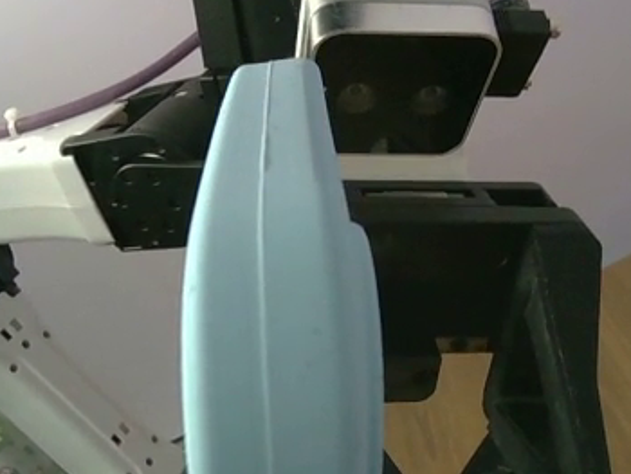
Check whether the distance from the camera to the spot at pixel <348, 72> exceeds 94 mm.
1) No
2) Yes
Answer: 2
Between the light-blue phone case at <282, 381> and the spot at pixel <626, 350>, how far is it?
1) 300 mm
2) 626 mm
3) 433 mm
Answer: 2
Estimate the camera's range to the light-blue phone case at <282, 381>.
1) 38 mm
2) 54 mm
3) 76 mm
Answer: 2
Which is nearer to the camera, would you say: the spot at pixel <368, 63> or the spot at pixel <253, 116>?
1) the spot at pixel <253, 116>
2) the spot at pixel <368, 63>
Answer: 1
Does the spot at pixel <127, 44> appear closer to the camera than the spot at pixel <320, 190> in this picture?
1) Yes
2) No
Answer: 2
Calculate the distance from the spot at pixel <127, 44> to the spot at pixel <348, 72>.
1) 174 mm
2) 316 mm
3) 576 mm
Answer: 3
